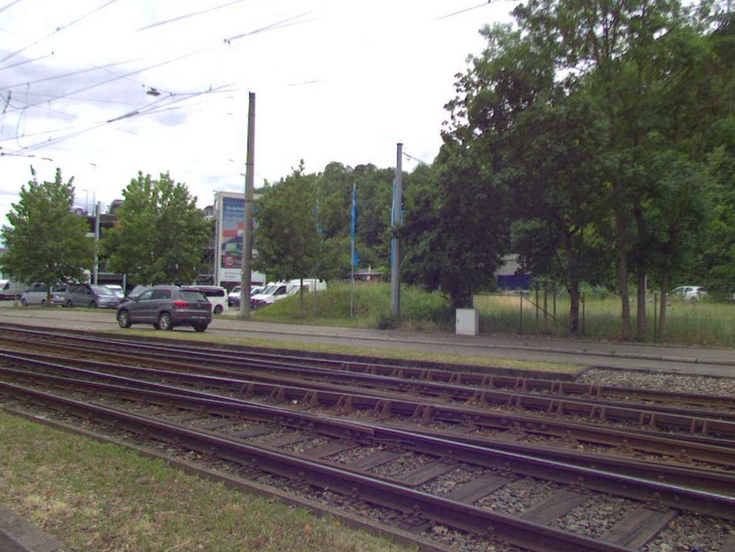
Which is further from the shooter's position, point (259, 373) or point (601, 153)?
point (601, 153)

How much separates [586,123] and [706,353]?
25.6 ft

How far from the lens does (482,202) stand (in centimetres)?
1957

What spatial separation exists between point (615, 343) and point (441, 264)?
6.97 metres

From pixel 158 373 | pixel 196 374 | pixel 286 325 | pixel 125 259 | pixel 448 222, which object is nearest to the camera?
pixel 158 373

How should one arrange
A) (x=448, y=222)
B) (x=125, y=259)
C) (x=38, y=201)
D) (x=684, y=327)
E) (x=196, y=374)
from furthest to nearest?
(x=38, y=201)
(x=125, y=259)
(x=448, y=222)
(x=684, y=327)
(x=196, y=374)

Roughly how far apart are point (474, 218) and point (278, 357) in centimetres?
1167

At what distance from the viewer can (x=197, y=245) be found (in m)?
38.3

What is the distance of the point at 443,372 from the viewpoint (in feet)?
37.6

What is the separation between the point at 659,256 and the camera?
2015cm

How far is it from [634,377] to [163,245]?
31.0 metres

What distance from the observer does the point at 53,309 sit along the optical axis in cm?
4503

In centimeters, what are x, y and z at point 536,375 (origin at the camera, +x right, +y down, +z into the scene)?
(311, 177, 1160)

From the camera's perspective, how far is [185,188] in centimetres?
3902

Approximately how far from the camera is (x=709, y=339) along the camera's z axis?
20126mm

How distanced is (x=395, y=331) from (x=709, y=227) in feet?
39.7

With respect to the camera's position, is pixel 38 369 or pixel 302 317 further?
pixel 302 317

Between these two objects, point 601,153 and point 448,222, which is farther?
point 448,222

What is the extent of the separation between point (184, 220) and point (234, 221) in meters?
28.5

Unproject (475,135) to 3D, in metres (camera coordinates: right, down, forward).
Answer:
(4.18, -5.28, 24.23)

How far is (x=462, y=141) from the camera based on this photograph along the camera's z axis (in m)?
22.8

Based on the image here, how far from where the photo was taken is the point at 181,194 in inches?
1529

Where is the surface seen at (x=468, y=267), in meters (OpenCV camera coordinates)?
(4.25, -0.37, 26.31)
